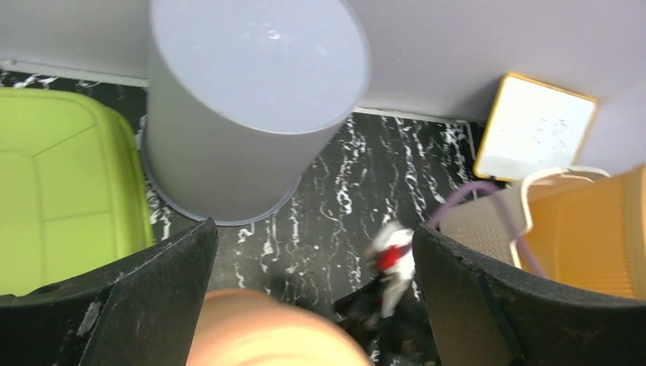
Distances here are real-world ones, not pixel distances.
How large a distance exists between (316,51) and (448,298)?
0.827 ft

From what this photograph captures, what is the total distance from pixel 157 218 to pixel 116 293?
420 millimetres

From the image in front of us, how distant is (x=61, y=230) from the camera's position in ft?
1.126

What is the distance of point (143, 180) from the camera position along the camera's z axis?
454mm

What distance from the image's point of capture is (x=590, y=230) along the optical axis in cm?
41.7

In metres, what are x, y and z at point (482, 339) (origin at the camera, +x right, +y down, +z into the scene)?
(0.043, 0.040, 0.085)

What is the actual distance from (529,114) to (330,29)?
567 mm

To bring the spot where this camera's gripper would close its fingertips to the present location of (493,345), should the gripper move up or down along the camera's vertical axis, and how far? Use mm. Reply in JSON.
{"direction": "down", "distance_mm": 20}

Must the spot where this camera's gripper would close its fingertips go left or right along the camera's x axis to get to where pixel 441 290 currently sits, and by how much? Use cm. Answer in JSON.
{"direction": "right", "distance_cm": 4.4}

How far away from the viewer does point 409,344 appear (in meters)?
0.309

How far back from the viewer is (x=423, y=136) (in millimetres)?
697

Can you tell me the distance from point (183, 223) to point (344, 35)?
33.0 cm

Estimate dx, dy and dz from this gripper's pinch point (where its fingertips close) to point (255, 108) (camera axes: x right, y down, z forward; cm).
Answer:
(-4.6, -7.9, 10.8)

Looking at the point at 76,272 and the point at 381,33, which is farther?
the point at 381,33

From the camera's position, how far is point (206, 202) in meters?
0.417

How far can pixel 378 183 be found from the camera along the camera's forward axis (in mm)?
619

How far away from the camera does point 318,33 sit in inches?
12.01

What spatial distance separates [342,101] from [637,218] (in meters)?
0.372

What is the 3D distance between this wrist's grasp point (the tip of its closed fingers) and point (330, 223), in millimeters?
412

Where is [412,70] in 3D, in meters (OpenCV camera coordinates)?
(0.168, -0.203, 0.577)

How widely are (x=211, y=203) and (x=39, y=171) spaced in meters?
0.182

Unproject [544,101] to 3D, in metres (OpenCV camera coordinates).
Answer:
(0.477, -0.179, 0.683)

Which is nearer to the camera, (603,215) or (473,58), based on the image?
(603,215)

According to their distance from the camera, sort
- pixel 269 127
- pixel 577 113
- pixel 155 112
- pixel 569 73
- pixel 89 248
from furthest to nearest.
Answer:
pixel 577 113, pixel 569 73, pixel 89 248, pixel 155 112, pixel 269 127

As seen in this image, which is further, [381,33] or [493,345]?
[381,33]

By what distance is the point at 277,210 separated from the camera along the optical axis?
0.527 meters

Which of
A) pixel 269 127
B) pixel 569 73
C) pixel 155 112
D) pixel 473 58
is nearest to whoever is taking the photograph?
pixel 269 127
